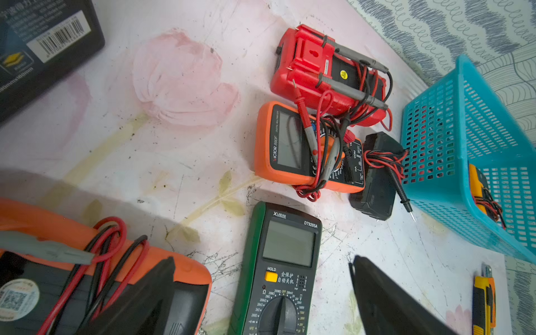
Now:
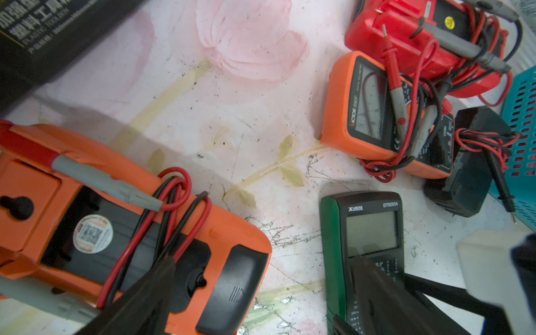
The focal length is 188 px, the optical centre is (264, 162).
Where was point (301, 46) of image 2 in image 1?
[233, 95]
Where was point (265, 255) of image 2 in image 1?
[205, 286]
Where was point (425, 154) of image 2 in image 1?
[340, 175]
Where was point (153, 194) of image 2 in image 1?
[85, 248]
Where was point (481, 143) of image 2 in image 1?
[381, 161]
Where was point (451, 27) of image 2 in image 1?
[345, 77]
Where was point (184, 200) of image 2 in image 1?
[119, 248]
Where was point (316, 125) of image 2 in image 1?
[251, 160]
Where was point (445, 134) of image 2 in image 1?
[355, 156]
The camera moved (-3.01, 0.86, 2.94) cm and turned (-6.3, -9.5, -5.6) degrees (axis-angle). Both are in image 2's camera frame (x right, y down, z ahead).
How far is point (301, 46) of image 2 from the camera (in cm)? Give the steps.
Same point in image 1: (233, 95)
Lens distortion: small, but non-square pixels can throw off triangulation
Estimated depth ≈ 19.9 cm
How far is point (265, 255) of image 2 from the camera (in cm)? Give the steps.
Same point in image 1: (205, 286)
Lens distortion: small, but non-square pixels can throw off triangulation
Estimated depth ≈ 13.3 cm
